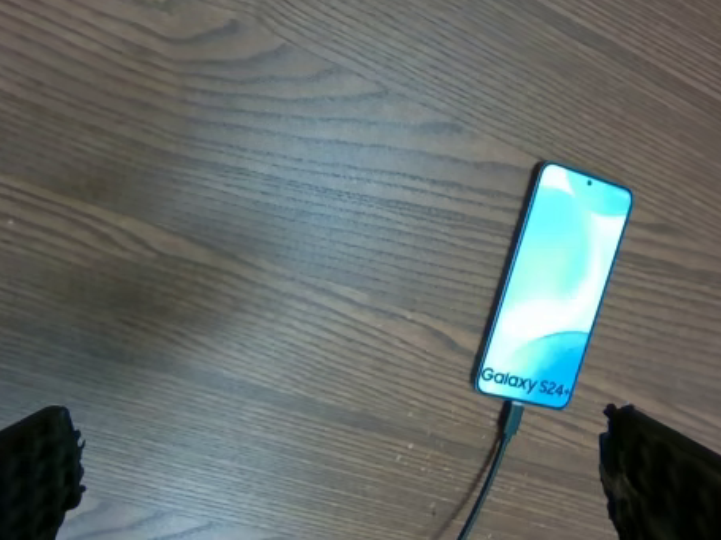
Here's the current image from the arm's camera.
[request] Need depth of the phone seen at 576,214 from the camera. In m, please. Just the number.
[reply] 0.34
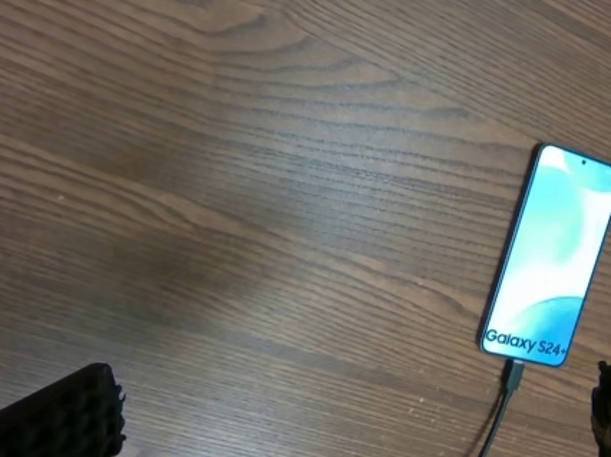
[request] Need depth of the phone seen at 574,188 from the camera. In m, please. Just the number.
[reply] 0.34
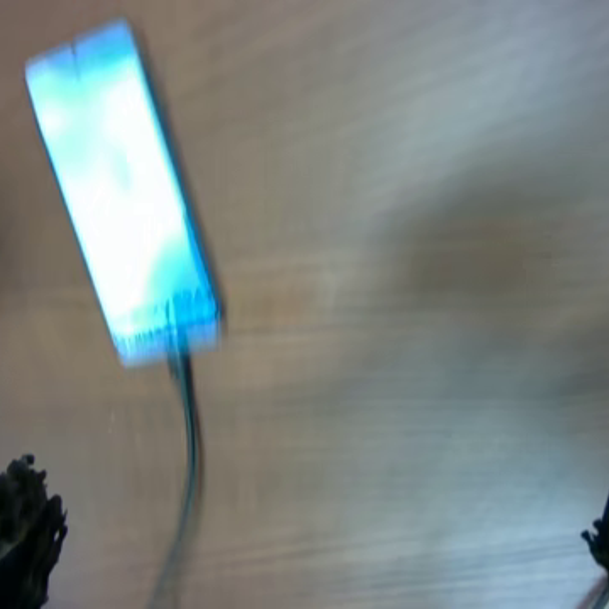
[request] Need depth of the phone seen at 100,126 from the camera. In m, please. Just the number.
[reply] 0.30
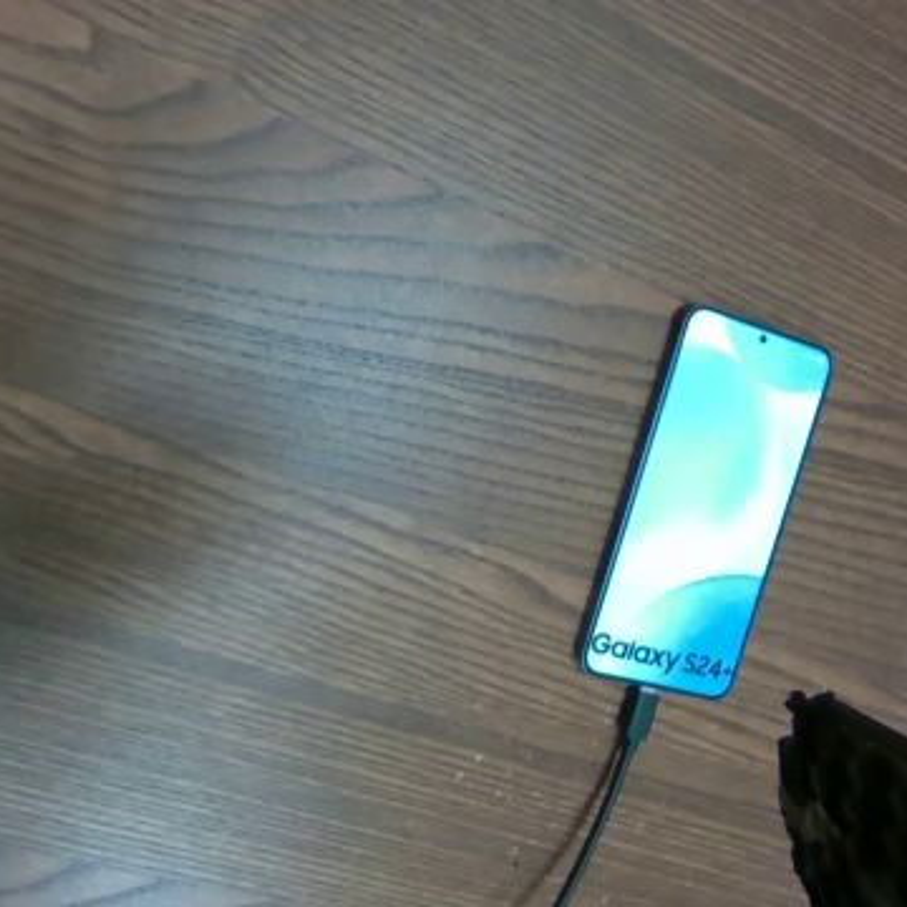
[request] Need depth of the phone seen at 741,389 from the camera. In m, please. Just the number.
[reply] 0.34
